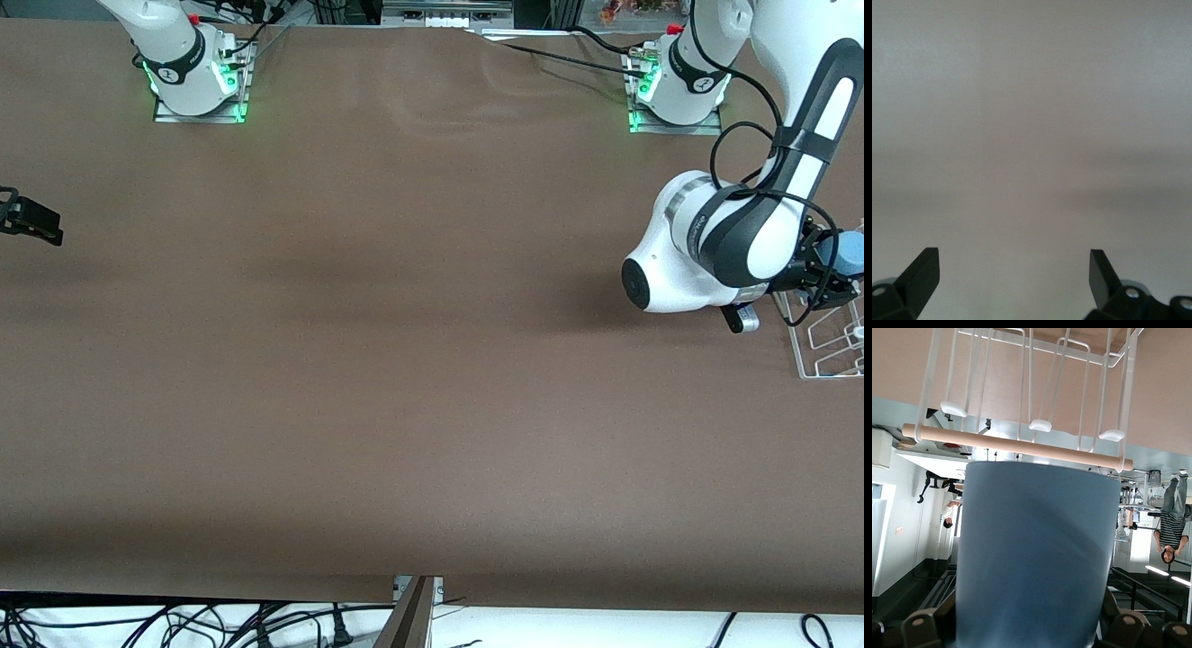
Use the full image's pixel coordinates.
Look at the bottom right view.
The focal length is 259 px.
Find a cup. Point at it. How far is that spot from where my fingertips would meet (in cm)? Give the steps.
Where the fingertips would meet: pixel (1033, 588), depth ≈ 16.4 cm
Cup: pixel (1034, 555), depth ≈ 9.3 cm
Forward = object depth - fingertip depth = 9.3 - 16.4 = -7.1 cm
Right of the fingertips ≈ 0.5 cm
Down from the fingertips ≈ -3.9 cm
Distance = √(forward² + right² + down²) = √((-7.1)² + 0.5² + (-3.9)²) = 8.1 cm
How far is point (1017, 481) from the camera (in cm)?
9.2
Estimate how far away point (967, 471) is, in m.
0.108
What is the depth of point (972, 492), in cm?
10.2
